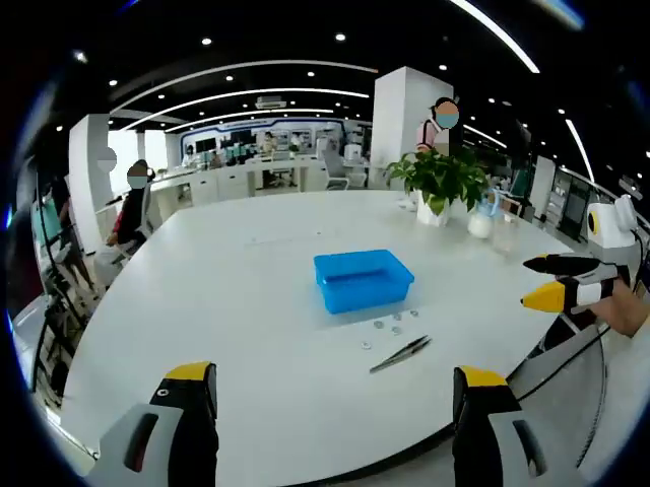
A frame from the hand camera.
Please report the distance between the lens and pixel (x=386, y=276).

about 1.5 feet

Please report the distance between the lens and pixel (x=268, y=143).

about 12.4 feet

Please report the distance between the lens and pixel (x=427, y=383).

about 0.8 feet

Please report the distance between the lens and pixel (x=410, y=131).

about 7.5 feet

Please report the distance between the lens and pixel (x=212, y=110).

about 11.1 feet

